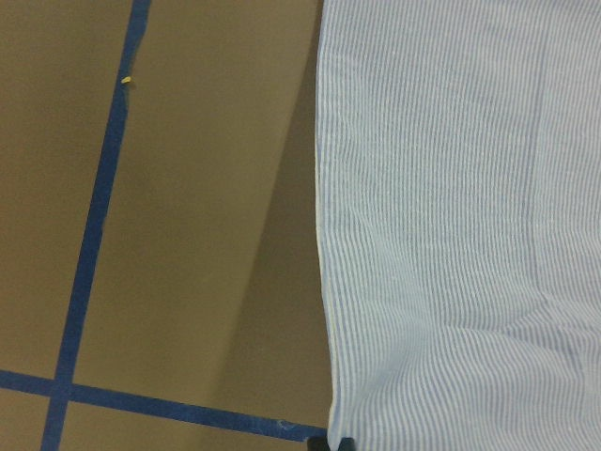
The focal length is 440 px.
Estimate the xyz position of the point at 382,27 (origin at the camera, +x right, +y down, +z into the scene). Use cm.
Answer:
(4.6, -11.2, 24.5)

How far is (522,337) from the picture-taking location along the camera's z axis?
0.24m

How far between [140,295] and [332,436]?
133 mm

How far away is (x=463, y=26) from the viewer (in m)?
0.25

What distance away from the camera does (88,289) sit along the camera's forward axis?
9.44 inches

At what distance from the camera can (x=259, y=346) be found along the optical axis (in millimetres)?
245

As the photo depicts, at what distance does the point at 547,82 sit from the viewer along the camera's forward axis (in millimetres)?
248

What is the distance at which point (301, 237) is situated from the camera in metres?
0.24

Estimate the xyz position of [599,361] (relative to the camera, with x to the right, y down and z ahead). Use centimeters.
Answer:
(16.5, 7.4, 24.0)

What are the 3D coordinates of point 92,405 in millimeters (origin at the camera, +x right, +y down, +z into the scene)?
(-114, 97, 239)

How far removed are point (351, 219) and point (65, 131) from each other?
0.16m

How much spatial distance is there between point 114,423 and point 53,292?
0.260 ft

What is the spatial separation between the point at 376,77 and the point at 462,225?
96 millimetres

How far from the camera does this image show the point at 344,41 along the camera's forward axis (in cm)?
24.4

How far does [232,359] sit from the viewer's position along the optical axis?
24.4 cm

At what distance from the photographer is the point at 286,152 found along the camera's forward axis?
9.63 inches

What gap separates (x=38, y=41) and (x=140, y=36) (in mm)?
55

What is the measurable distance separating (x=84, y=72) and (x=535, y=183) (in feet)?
0.85
